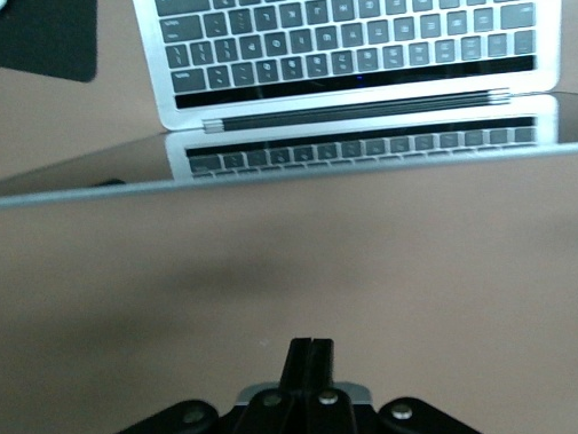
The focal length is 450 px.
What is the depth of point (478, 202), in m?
0.362
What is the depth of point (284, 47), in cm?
32.6
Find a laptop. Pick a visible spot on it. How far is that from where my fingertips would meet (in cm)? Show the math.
Where the fingertips would meet: pixel (312, 365), depth ≈ 16.4 cm
Laptop: pixel (292, 29), depth ≈ 32.3 cm
Forward = object depth - fingertip depth = 32.3 - 16.4 = 15.9 cm
Right of the fingertips ≈ -2.4 cm
Down from the fingertips ≈ -18.5 cm
Distance = √(forward² + right² + down²) = √(15.9² + (-2.4)² + (-18.5)²) = 24.5 cm
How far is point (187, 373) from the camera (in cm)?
42.4
